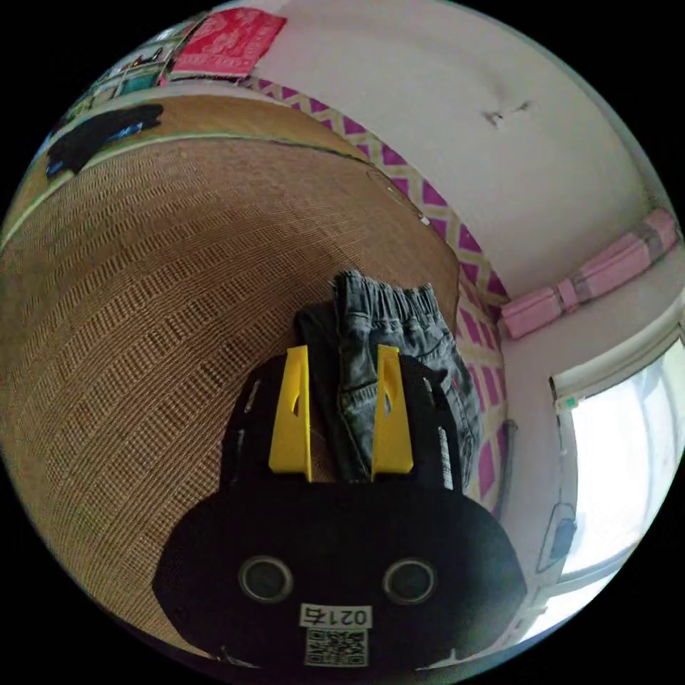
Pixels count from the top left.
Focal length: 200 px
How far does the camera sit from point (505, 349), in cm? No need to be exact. 128 cm
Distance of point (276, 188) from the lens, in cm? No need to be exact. 43 cm
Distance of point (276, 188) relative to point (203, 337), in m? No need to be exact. 0.47 m
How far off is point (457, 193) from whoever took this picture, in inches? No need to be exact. 46 in
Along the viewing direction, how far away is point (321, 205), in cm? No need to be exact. 52 cm
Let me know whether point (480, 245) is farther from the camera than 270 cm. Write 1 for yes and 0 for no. 0
